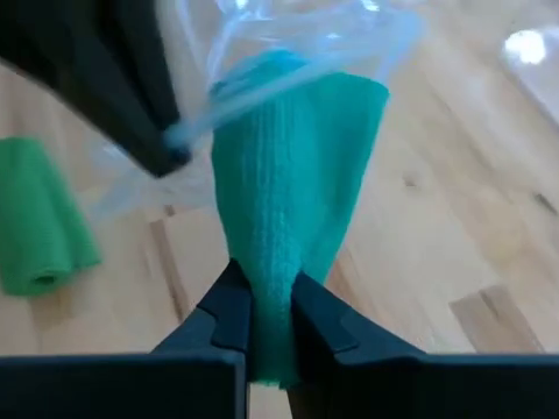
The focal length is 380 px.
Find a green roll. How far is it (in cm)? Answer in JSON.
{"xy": [36, 222], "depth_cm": 23.2}
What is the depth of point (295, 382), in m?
0.077
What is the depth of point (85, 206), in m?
0.275
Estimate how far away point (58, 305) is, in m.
0.245
